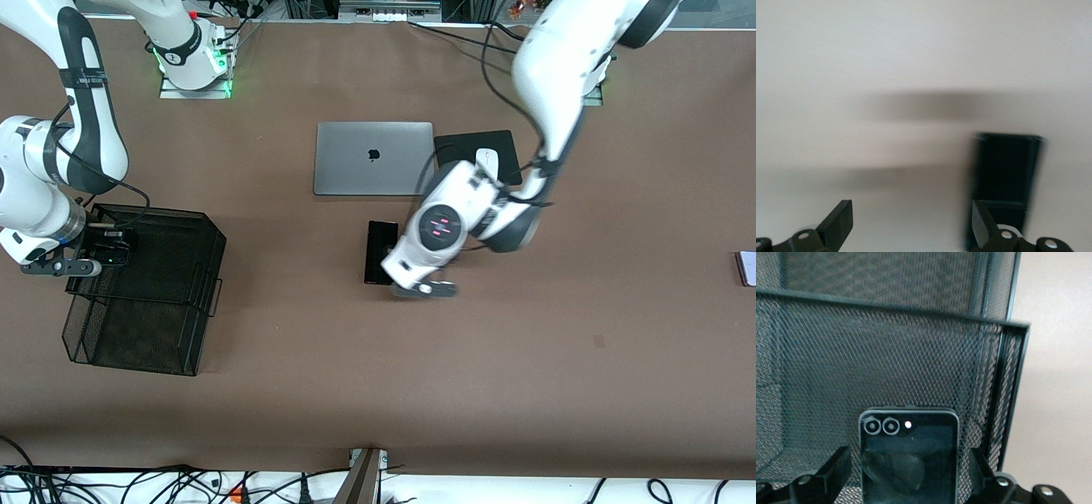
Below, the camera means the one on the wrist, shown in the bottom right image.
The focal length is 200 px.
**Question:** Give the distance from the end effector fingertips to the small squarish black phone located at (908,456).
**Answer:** 19 mm

